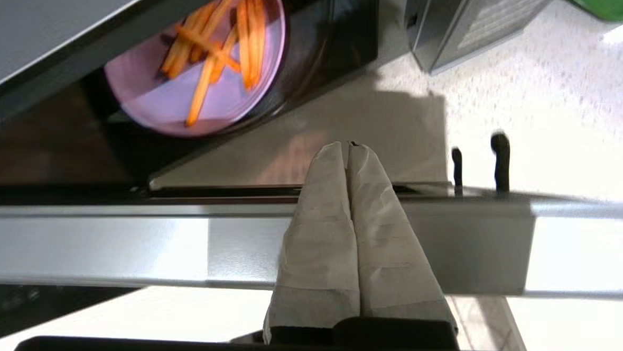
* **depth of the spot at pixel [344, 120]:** 40.4 cm.
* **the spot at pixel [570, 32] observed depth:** 35.3 cm.
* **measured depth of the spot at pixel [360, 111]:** 40.0 cm.
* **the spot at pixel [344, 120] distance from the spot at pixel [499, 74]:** 17.7 cm.
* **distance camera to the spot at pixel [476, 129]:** 37.6 cm.
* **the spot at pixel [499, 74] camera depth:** 36.9 cm.
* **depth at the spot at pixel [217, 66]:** 36.8 cm.
